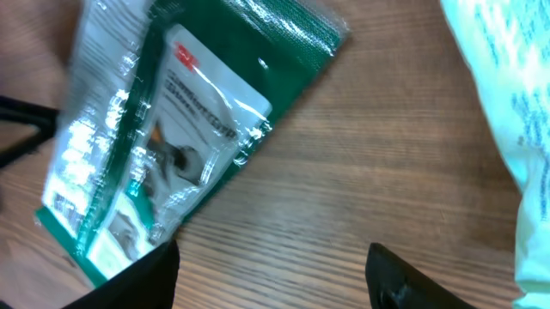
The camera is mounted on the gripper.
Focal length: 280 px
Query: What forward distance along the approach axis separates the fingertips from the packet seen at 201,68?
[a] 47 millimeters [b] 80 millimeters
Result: [b] 80 millimeters
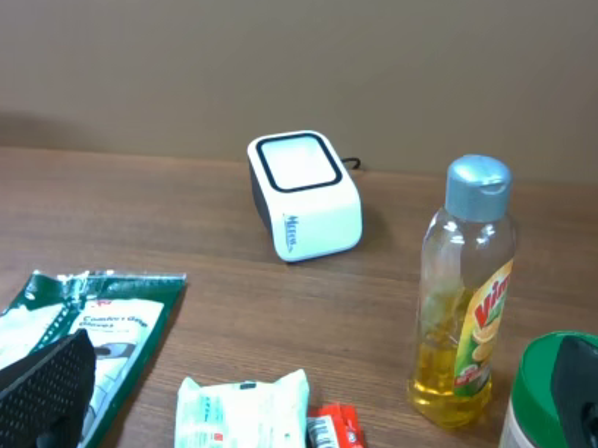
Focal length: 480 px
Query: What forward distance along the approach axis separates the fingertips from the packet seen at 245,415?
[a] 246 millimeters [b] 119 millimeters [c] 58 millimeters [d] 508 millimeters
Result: [b] 119 millimeters
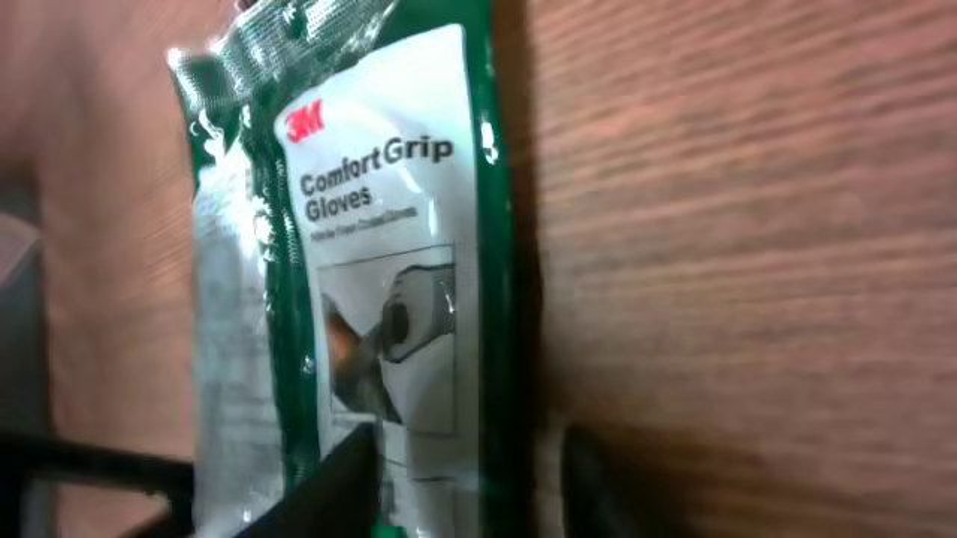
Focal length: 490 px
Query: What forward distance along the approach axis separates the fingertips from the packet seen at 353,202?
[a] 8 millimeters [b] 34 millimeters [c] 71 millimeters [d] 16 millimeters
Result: [b] 34 millimeters
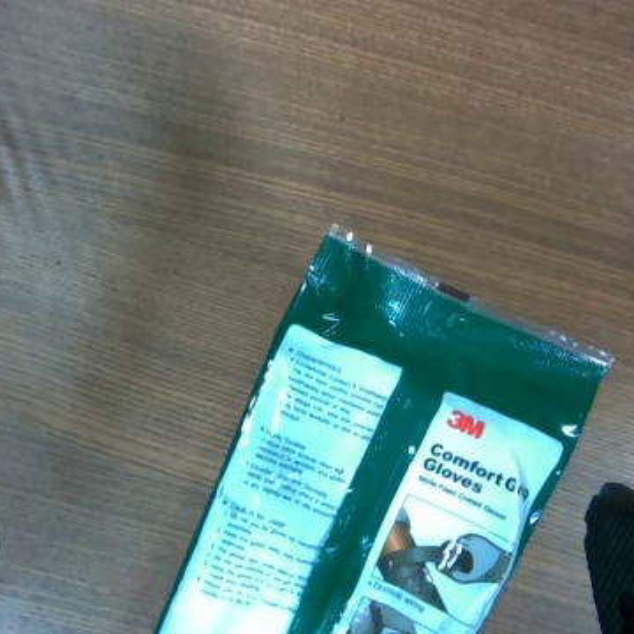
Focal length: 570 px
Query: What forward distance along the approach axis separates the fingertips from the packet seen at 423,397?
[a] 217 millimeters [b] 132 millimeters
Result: [b] 132 millimeters
